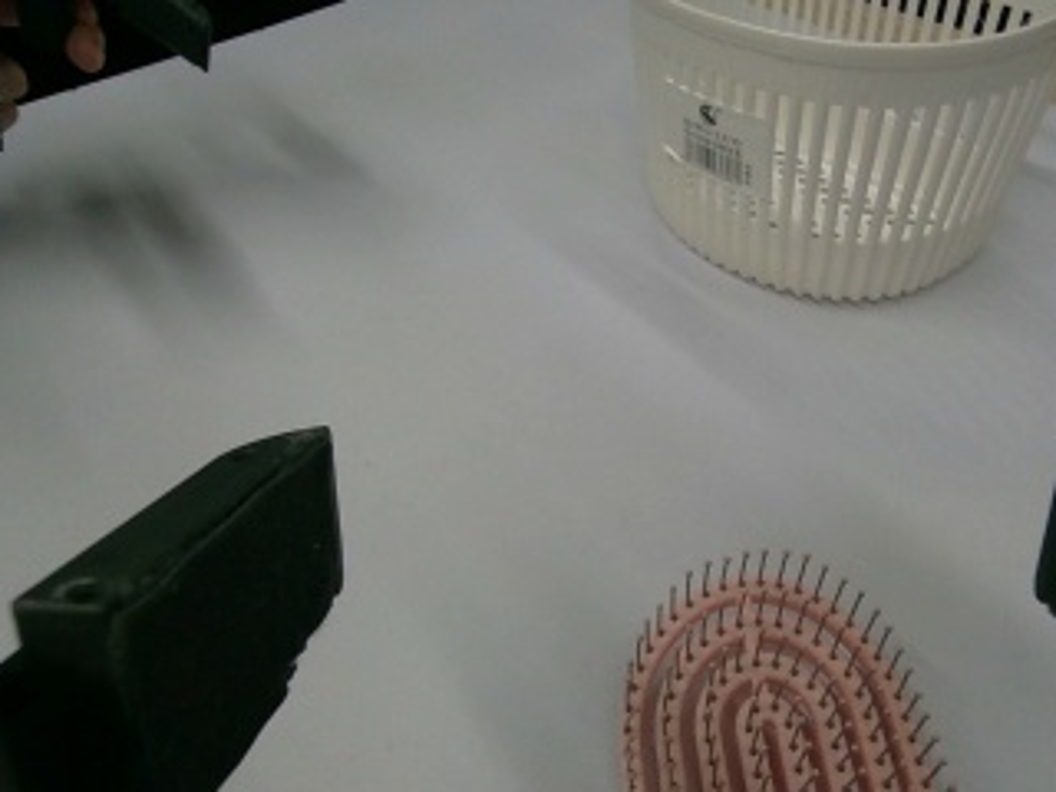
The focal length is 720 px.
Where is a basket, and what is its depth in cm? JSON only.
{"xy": [859, 150], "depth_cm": 22.4}
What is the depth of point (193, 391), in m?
0.28
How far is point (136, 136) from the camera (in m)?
0.42
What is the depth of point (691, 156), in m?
0.26
